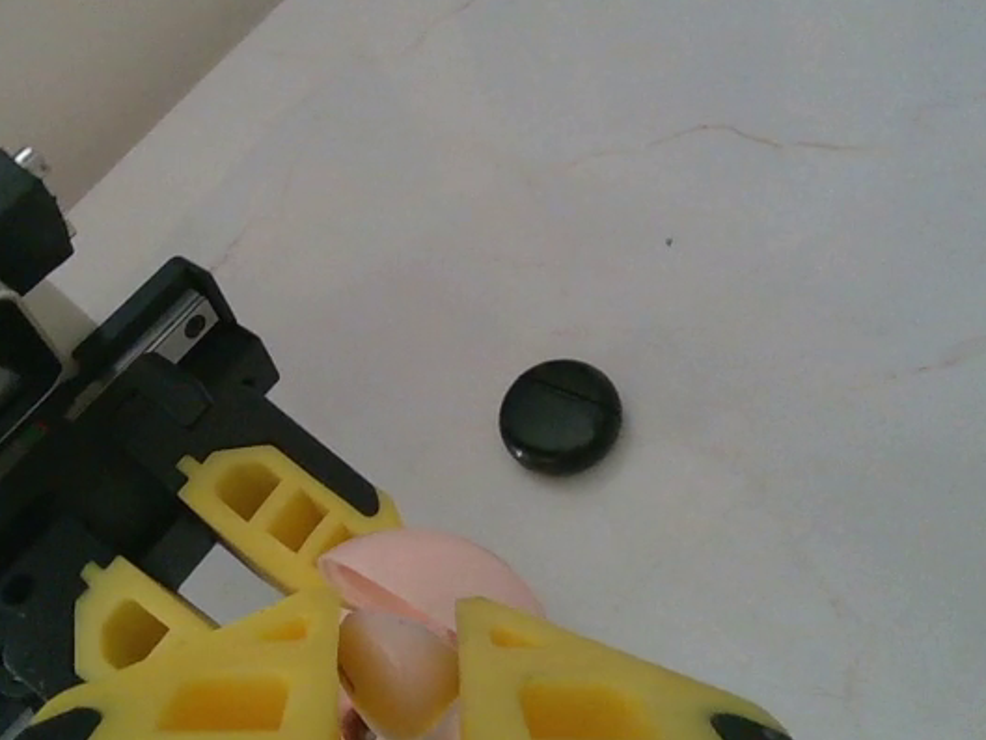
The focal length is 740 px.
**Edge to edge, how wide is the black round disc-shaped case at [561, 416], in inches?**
1.9 in.

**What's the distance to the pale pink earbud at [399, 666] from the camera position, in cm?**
9.0 cm.

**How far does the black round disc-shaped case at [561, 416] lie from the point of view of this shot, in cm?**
29.0 cm.

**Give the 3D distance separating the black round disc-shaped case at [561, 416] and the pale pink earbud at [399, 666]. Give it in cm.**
21.1 cm.

